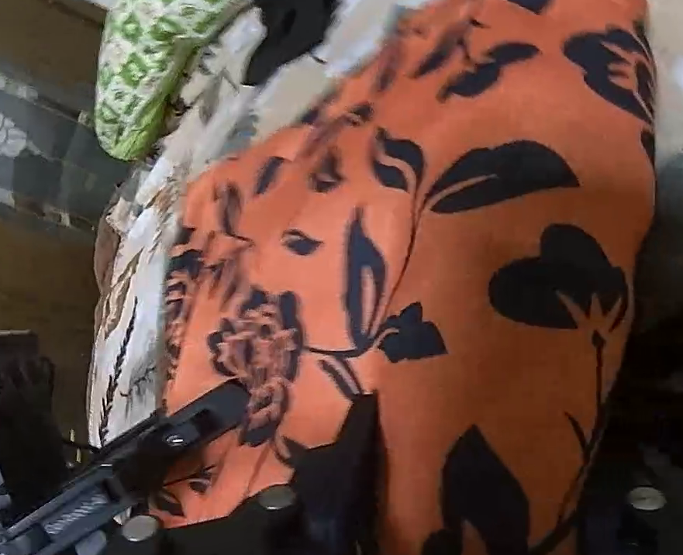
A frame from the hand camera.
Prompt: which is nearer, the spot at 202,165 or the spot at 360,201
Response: Going with the spot at 360,201.

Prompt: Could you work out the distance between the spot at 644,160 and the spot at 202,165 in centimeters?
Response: About 45.3 cm, straight-line.

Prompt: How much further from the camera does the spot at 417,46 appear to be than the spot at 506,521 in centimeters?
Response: The spot at 417,46 is 7.2 cm farther back.

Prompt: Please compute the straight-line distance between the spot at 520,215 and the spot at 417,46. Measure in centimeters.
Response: Close to 8.5 cm.

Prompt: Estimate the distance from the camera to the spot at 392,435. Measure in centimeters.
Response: Looks like 9.3 cm.

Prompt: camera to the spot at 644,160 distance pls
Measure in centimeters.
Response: 9.6 cm, roughly.

